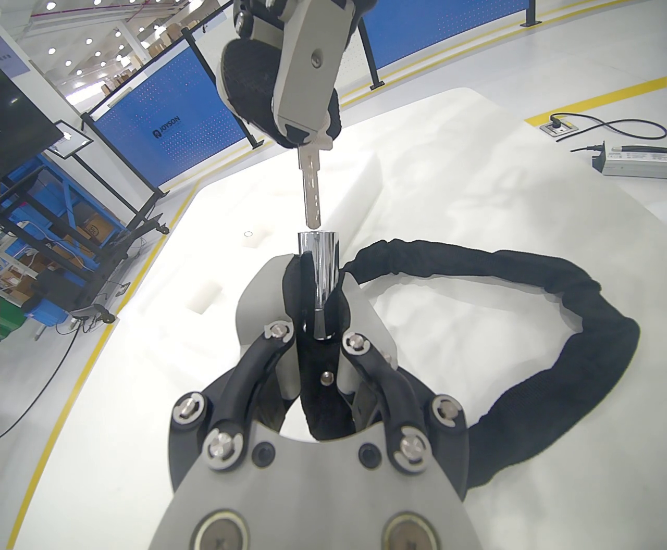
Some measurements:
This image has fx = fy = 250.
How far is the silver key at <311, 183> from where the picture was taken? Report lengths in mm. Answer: 112 millimetres
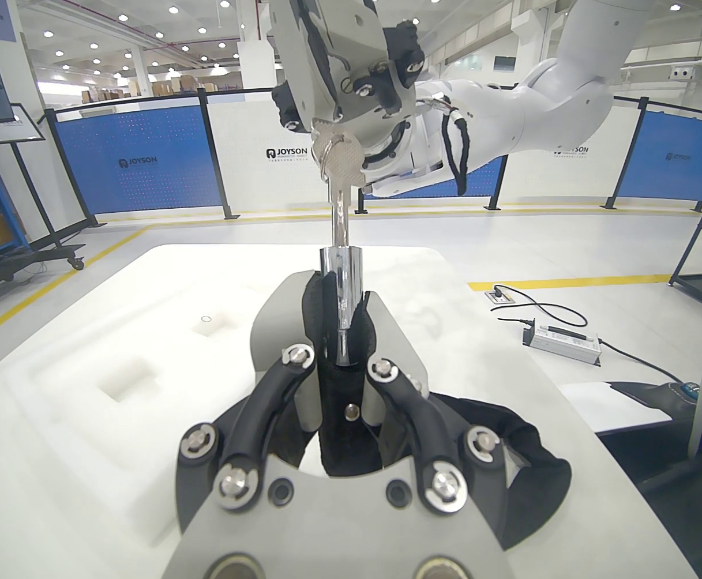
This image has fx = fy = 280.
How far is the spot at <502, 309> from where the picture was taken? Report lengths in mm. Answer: 1424 millimetres
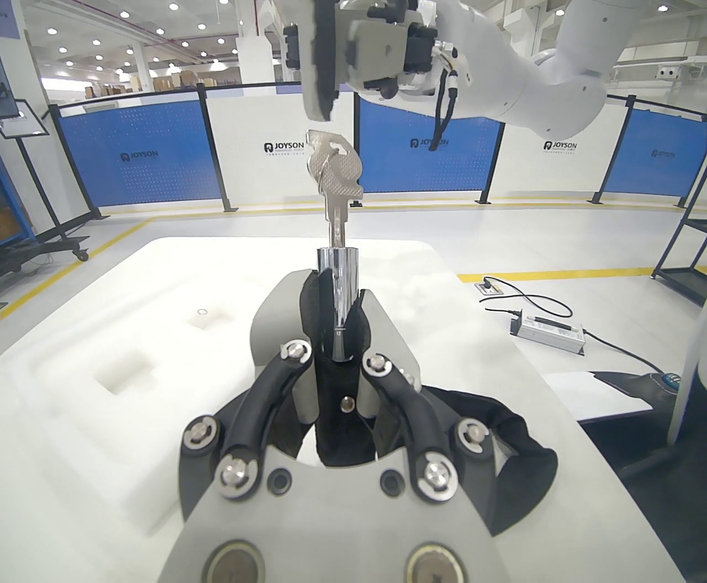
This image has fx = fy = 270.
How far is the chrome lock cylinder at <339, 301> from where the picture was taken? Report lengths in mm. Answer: 119 millimetres
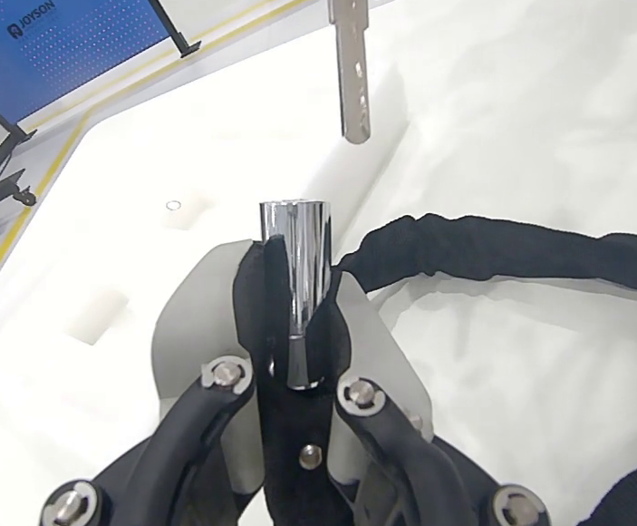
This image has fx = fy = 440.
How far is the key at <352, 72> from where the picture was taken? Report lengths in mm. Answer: 101 millimetres
